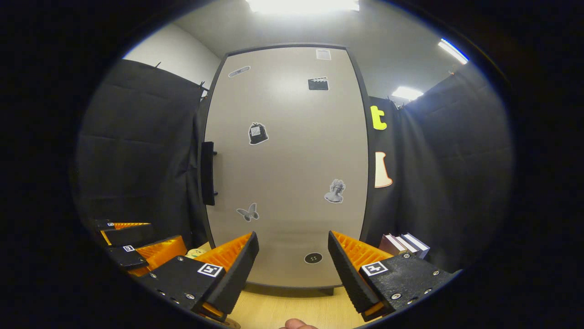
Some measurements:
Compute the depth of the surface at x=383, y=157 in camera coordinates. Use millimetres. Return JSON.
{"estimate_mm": 920}

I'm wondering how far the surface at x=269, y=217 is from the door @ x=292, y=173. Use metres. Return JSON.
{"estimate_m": 0.117}

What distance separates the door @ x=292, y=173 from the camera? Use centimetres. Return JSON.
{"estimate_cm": 28.6}

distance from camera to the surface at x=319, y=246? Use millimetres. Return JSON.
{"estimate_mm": 283}

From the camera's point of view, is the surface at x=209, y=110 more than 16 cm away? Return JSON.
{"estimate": true}

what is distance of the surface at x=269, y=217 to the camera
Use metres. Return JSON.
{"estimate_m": 0.292}

